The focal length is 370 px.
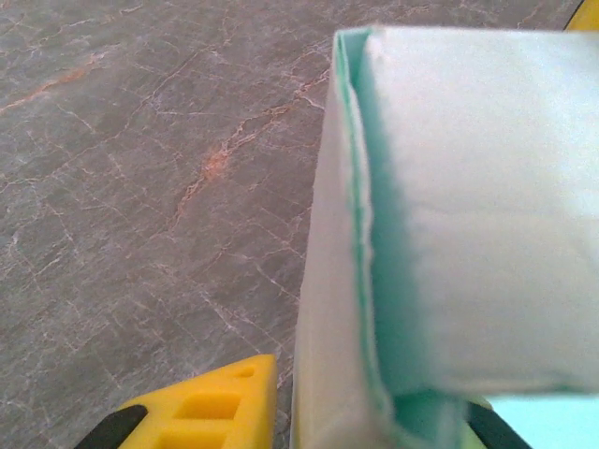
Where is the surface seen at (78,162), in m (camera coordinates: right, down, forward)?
(-0.095, -0.028, 0.160)

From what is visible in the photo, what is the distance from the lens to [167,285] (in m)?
0.131

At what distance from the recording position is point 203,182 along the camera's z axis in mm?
156

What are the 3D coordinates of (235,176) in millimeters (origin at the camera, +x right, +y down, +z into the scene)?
(-26, -21, 158)

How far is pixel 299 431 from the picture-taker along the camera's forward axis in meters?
0.103

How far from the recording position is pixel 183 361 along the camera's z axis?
0.117 metres

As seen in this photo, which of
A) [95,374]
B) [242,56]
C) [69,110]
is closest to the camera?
[95,374]

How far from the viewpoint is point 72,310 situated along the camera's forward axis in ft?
0.409

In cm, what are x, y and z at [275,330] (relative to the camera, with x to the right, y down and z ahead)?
(-0.6, 3.5, 12.4)

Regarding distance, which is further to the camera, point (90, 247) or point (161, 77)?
point (161, 77)

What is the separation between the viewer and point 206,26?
21.9 centimetres

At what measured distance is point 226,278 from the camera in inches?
5.24

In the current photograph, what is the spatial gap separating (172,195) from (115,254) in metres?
0.032

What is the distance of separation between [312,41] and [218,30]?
0.056m

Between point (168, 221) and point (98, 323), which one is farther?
point (168, 221)

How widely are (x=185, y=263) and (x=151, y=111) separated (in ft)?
0.283

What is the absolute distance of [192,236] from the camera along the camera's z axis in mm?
142

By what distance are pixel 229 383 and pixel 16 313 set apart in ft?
0.311

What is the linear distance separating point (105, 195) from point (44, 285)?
4.2 centimetres

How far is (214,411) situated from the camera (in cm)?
6.9

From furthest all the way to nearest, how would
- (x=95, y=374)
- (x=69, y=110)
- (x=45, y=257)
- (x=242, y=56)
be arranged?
(x=242, y=56) > (x=69, y=110) > (x=45, y=257) > (x=95, y=374)

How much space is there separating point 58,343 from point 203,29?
7.30 inches
